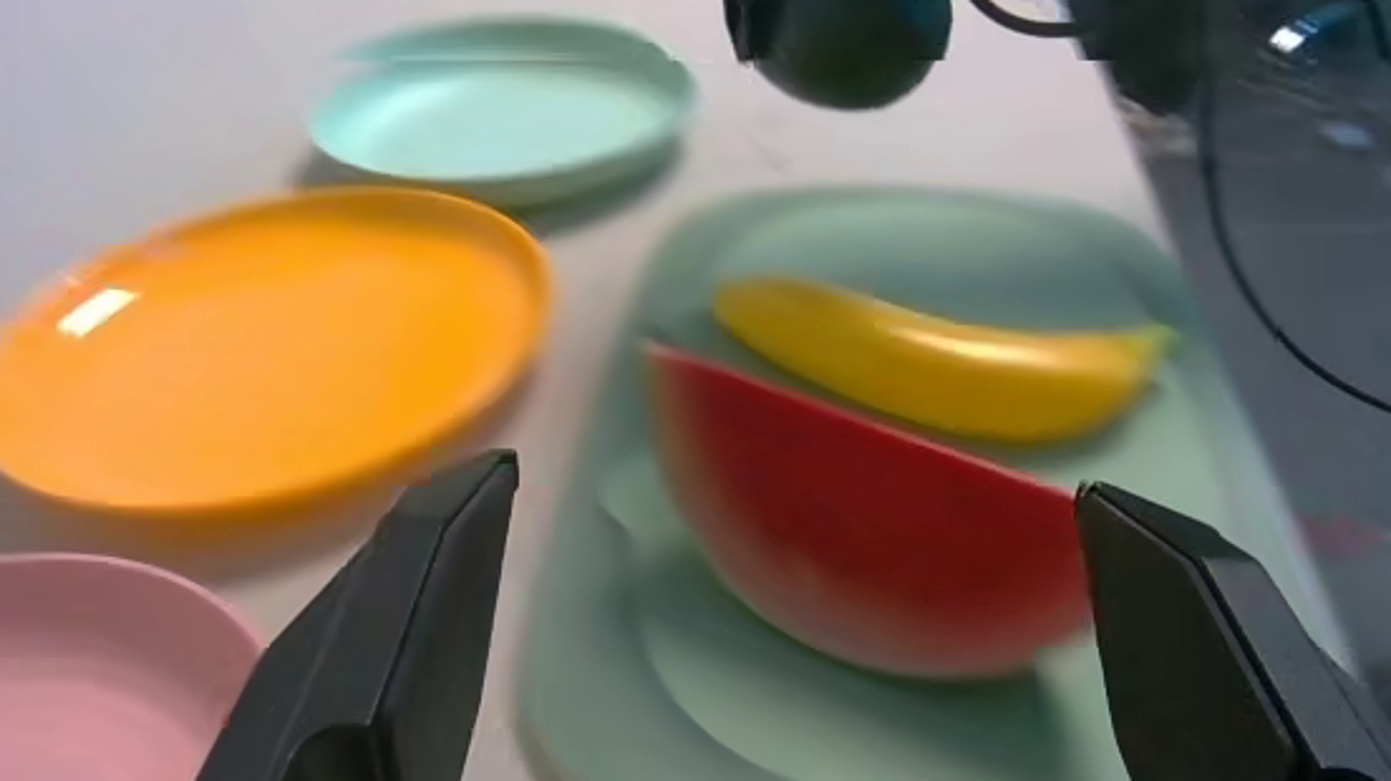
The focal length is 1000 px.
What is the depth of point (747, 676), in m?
0.257
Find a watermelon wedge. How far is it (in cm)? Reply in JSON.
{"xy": [910, 558], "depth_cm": 23.0}
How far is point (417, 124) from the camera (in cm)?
52.9
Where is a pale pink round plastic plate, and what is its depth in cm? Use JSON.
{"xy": [71, 678], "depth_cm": 25.7}
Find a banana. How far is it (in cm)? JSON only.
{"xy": [1029, 389], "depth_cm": 32.1}
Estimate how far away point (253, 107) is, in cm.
56.3
